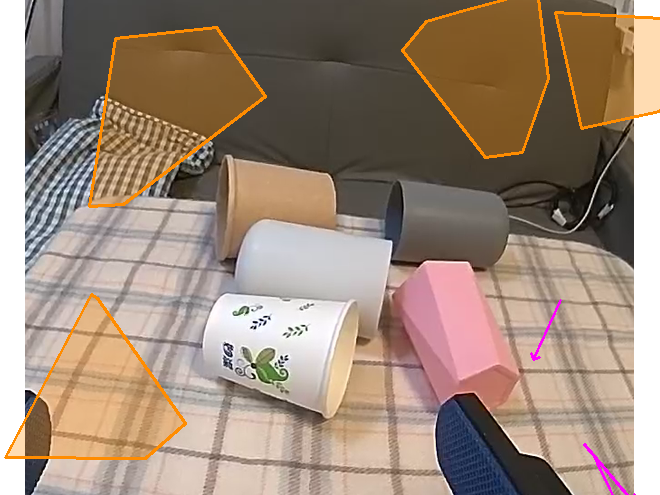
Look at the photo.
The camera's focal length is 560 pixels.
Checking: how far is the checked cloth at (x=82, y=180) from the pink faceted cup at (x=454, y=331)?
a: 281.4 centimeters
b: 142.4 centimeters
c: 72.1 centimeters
c
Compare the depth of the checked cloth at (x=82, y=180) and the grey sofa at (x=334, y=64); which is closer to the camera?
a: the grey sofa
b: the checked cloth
b
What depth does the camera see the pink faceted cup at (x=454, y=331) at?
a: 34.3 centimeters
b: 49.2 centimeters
a
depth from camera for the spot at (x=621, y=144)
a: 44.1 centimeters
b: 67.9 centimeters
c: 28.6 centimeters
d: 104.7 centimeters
d
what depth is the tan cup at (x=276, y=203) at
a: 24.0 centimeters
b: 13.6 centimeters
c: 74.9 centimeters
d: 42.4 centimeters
d
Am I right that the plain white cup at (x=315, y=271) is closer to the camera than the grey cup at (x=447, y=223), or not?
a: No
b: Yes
b
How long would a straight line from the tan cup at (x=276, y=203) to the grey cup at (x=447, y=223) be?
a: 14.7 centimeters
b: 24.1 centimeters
a
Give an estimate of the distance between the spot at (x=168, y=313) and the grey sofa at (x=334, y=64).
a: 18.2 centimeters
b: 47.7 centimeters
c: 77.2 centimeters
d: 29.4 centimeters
c
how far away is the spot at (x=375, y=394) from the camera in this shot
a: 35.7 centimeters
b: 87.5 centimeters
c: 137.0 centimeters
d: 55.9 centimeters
a
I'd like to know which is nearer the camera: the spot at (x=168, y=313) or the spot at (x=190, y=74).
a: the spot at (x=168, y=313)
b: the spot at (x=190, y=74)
a
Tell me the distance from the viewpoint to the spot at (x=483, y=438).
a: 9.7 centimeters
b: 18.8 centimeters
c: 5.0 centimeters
a
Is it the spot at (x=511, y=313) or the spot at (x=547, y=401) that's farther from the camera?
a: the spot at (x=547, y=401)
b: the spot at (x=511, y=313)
b
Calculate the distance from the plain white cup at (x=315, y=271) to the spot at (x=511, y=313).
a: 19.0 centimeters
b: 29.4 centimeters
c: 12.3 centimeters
a
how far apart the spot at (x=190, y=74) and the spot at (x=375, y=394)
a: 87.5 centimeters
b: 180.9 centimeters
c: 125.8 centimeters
a
